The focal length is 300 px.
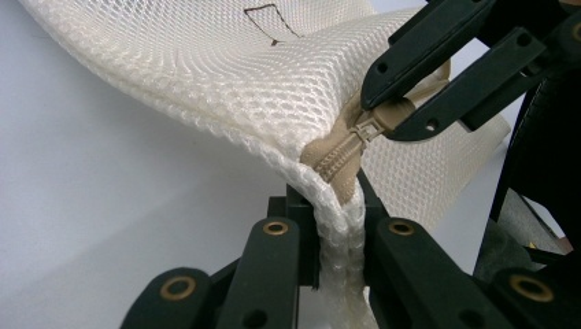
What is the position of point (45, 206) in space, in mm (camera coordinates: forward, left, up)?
(97, 80, -14)

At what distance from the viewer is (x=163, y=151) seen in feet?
0.410

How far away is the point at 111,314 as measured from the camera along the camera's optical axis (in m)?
0.087

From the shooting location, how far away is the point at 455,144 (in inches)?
7.59

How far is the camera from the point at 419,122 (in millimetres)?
85

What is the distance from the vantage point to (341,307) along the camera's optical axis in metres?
0.084

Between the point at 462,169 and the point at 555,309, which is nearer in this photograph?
the point at 555,309

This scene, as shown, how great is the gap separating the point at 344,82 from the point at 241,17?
0.390 ft

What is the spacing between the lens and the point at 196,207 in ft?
0.385

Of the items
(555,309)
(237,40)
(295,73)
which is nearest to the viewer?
(555,309)

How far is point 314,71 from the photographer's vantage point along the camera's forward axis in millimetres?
98

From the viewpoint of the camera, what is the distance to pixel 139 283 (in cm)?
9.5

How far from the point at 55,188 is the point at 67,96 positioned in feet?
0.143

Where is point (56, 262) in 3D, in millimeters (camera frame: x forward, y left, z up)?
(89, 71, -30)

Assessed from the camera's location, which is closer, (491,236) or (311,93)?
(311,93)

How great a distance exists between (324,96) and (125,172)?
0.081 meters

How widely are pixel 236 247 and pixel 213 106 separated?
0.057 meters
